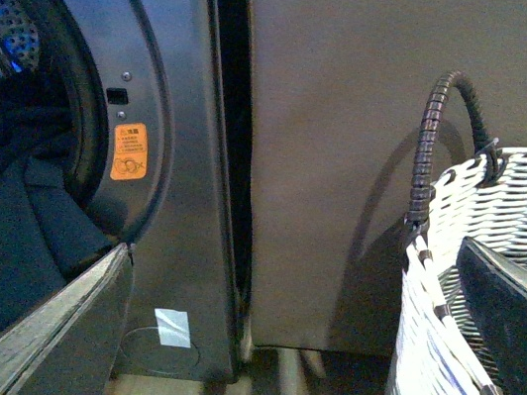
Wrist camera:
Moving the yellow sticker over to the woven basket at <505, 197> requires a horizontal shift in the frame to the right.
The yellow sticker is the target; the vertical direction the woven basket at <505, 197> needs to travel in the image is up.
